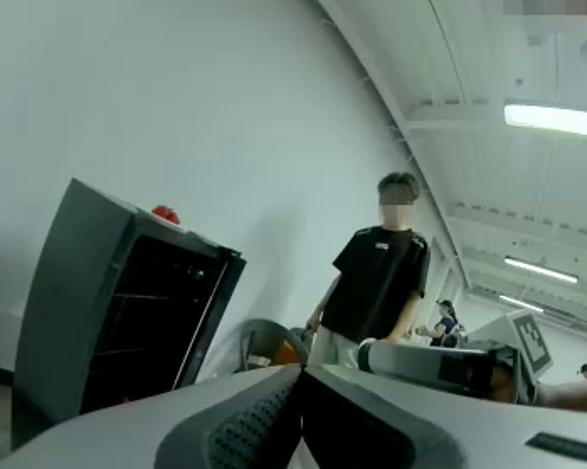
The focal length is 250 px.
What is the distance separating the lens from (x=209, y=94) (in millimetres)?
1189

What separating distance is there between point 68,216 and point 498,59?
249.3cm

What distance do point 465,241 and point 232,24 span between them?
4.685m

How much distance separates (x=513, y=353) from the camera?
0.152m

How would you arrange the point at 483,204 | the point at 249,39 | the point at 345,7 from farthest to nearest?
the point at 483,204 > the point at 345,7 > the point at 249,39

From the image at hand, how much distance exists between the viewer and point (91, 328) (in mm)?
421

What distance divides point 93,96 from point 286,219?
1.272m

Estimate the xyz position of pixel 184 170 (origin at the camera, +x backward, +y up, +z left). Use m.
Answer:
(-1.196, 0.320, 0.544)

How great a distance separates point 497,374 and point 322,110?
6.086 feet

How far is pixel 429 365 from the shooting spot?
156 mm

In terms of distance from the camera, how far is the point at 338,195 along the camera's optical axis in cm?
201.7

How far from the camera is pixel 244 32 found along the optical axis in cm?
121.7

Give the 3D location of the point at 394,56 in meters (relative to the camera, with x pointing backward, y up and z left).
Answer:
(-1.766, 1.475, -0.820)

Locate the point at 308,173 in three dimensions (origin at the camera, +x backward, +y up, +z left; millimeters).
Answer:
(-1752, 426, -105)

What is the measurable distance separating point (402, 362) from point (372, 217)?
2.371m

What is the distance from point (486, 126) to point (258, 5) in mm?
1911

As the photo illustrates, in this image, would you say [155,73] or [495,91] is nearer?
[155,73]

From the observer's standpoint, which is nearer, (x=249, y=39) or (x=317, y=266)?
(x=249, y=39)

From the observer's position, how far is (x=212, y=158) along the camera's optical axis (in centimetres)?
128.5

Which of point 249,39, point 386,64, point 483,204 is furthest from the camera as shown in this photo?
point 483,204

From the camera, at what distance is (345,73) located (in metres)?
1.792

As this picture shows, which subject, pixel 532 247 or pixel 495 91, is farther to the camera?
pixel 532 247

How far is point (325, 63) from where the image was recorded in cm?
164.1
